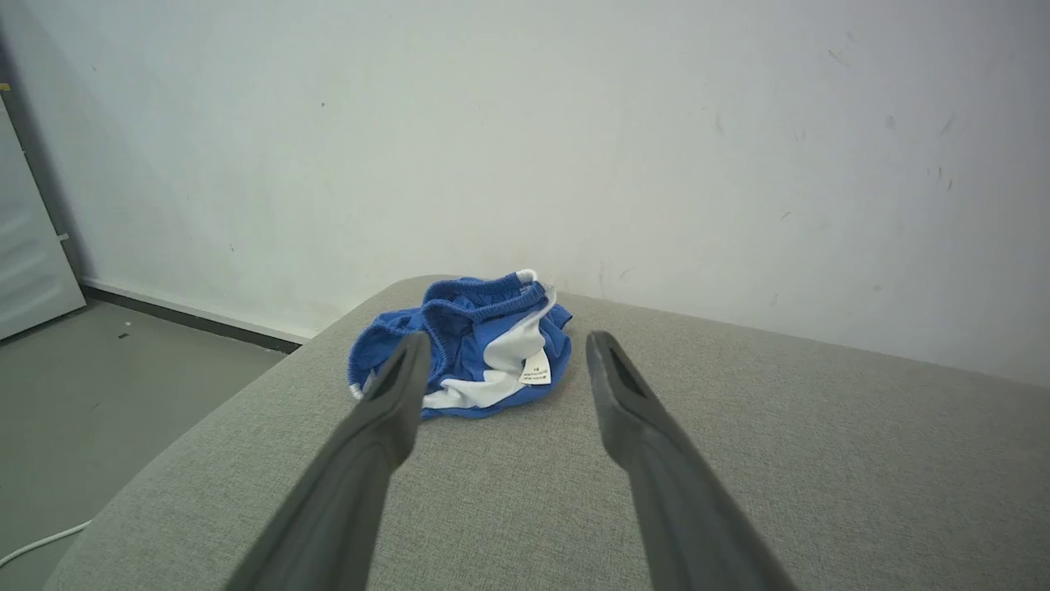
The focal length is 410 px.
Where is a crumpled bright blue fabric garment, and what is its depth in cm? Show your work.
Position in the image: (467, 328)
Edge pixels: (452, 280), (467, 417)
Span in the image = √((467 − 452)² + (417 − 280)²) = 138 px
Real span ≈ 10.9 cm
Depth = focal length × real span / span in the image = 410 × 10.9 / 138 = 32.4 cm
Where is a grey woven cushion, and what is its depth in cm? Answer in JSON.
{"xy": [738, 428], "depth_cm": 31.1}
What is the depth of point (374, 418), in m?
0.075
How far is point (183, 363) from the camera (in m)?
1.005
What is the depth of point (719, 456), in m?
0.285
